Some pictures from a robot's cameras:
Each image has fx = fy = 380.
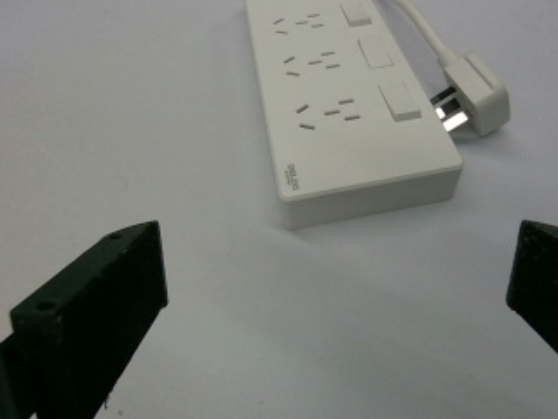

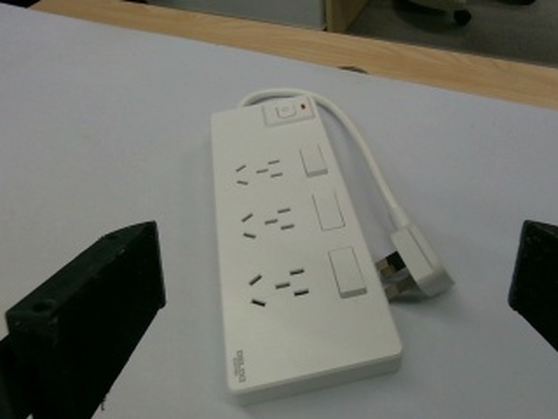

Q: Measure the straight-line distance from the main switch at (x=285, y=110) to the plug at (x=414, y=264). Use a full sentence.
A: The straight-line distance between the main switch at (x=285, y=110) and the plug at (x=414, y=264) is 15.8 cm.
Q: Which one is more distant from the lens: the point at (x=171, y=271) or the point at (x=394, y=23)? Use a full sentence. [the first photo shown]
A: Between the point at (x=171, y=271) and the point at (x=394, y=23), the object deeper in the scene is the point at (x=394, y=23).
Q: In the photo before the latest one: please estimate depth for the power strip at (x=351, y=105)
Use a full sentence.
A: Along the camera's viewing axis, the power strip at (x=351, y=105) is 19.5 cm out.
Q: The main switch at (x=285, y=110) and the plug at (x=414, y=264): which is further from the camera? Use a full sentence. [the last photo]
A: Of the main switch at (x=285, y=110) and the plug at (x=414, y=264), the one farther from the camera is the main switch.
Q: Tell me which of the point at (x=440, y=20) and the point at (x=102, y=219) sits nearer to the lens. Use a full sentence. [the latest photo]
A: Between the point at (x=440, y=20) and the point at (x=102, y=219), the one closer to the camera is the point at (x=102, y=219).
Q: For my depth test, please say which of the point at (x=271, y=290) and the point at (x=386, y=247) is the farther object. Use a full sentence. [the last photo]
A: Given the point at (x=271, y=290) and the point at (x=386, y=247), the farther one from the lens is the point at (x=386, y=247).
